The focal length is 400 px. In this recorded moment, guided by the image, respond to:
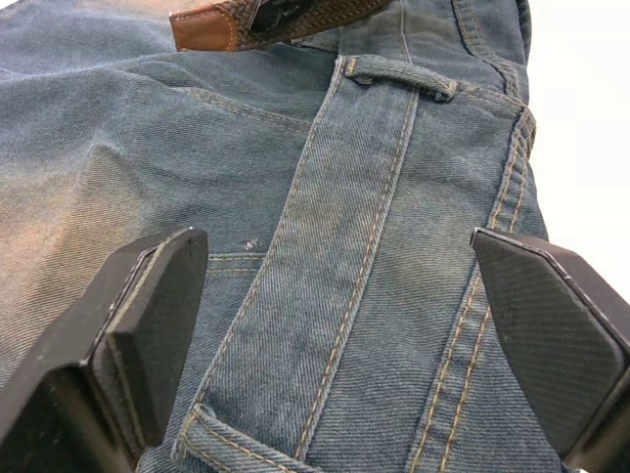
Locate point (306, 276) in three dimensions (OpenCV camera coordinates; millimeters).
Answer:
(-4, 17, 170)

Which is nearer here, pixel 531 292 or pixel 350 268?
pixel 531 292

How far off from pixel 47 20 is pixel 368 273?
0.278m

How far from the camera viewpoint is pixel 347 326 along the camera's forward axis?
15.9 cm

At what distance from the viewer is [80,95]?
22.0cm

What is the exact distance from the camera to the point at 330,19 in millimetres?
226

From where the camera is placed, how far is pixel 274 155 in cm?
20.7

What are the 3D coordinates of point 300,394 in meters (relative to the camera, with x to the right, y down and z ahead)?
(-0.005, 0.057, 0.145)

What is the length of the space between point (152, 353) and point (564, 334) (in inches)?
2.75

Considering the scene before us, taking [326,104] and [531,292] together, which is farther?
[326,104]

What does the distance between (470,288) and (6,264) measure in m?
0.206

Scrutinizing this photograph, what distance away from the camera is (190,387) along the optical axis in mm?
151

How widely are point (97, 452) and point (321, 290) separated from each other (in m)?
0.111

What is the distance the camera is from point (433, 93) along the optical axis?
0.210 meters

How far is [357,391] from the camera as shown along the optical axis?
14.6 cm

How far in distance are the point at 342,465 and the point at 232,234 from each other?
0.347ft

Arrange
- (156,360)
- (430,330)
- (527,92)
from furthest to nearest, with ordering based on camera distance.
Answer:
(527,92)
(430,330)
(156,360)

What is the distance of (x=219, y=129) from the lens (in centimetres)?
20.8

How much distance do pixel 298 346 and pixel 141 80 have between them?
0.168m

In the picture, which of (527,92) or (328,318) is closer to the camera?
(328,318)

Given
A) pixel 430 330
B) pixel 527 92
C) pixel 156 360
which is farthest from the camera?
pixel 527 92

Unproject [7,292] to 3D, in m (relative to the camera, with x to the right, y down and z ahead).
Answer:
(-0.135, 0.025, 0.175)

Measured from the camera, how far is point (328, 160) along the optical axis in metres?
0.192
